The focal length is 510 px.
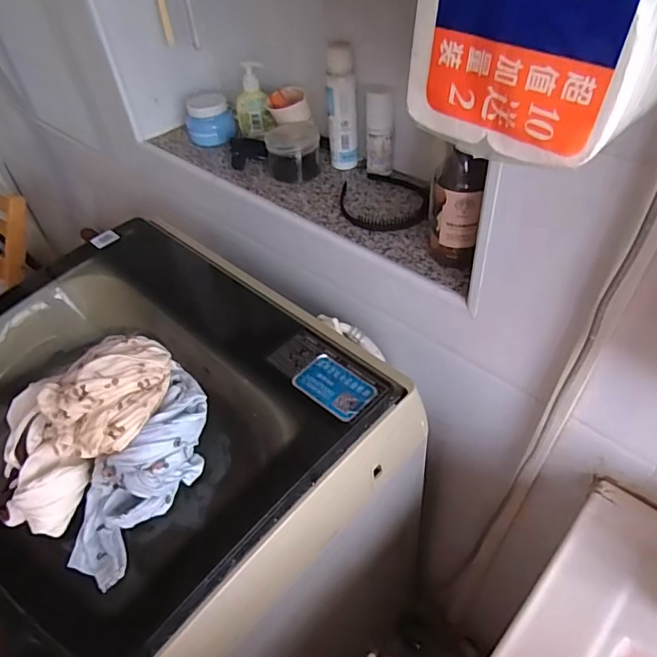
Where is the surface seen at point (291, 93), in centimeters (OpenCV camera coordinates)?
(-6.0, -37.8, 82.8)

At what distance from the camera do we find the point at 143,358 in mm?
484

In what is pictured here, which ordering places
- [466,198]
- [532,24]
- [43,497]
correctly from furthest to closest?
[466,198] > [43,497] > [532,24]

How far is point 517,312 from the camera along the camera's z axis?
0.544 m

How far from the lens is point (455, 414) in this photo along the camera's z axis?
743 mm

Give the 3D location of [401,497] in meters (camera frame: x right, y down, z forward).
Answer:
(0.098, 0.228, 0.694)

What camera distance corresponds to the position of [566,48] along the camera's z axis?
23.8cm

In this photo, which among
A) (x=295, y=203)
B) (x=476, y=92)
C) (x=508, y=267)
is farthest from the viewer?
(x=295, y=203)

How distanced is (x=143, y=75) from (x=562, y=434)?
870 mm

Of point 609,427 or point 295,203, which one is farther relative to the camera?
point 295,203

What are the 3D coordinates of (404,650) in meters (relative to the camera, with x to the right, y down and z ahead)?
(0.173, 0.736, 1.173)

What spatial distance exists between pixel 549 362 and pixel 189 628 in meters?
0.435

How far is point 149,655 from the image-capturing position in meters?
0.419

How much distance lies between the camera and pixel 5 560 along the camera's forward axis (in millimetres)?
485

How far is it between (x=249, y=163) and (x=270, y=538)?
0.610 metres

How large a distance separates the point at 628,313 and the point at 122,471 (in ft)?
1.518

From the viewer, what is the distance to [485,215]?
0.499 m

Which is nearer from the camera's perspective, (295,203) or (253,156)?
(295,203)

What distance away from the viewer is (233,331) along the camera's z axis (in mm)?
1242

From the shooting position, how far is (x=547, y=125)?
259mm

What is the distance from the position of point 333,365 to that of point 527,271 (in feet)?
0.738

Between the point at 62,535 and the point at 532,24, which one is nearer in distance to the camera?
the point at 532,24

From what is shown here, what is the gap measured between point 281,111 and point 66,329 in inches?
18.73
